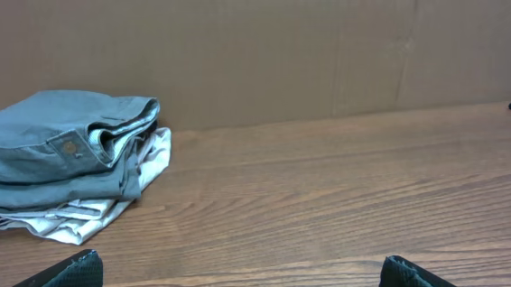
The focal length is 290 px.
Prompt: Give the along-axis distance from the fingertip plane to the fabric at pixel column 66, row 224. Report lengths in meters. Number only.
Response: 0.214

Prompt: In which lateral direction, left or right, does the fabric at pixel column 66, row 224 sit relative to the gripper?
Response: left

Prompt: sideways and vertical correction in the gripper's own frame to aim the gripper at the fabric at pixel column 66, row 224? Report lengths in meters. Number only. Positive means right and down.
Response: [-0.215, 0.150]

